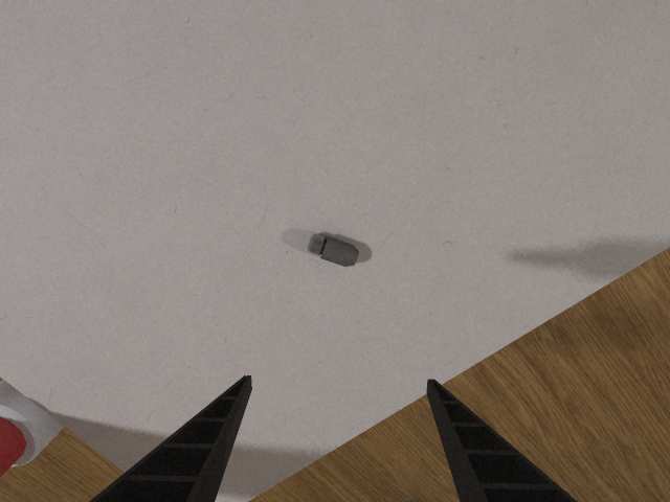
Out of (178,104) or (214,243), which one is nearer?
(178,104)

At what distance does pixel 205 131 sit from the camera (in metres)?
0.297

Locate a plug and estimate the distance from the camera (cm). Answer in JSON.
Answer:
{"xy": [333, 250], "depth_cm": 30.6}

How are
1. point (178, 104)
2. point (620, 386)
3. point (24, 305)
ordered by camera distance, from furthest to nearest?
point (620, 386), point (24, 305), point (178, 104)

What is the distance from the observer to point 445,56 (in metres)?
0.274

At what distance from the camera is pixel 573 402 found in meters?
1.184

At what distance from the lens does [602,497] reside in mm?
1317

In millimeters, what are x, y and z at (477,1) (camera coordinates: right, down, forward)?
(105, -184, 262)

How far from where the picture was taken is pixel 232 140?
0.980 ft

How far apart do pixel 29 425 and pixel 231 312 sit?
0.260 meters

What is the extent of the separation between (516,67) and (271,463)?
466mm

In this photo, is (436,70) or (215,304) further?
(215,304)

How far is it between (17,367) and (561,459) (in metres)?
1.571

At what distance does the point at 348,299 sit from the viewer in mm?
343

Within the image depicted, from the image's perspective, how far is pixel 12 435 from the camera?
0.373m

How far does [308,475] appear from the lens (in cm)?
132.2

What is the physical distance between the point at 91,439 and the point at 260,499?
1210 mm

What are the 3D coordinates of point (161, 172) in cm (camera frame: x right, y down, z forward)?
(-15.0, -6.8, 30.9)
